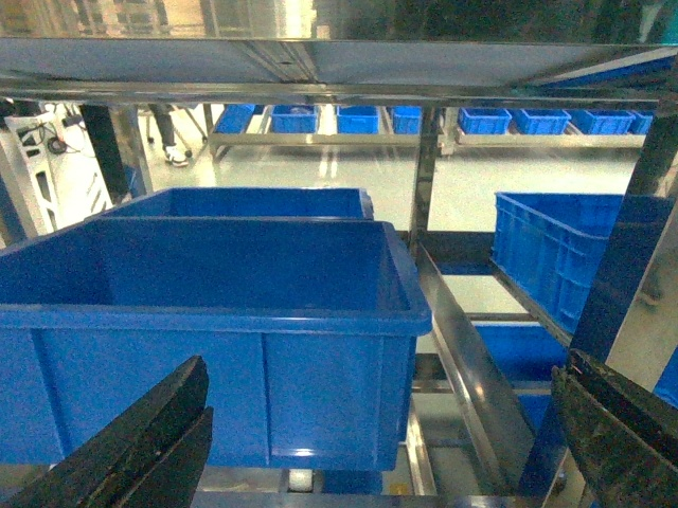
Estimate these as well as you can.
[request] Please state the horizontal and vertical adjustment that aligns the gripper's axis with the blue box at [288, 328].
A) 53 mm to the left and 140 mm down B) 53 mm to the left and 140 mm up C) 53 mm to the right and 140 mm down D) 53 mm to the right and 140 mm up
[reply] A)
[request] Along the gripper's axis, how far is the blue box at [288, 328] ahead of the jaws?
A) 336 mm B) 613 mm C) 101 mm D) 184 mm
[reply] D)
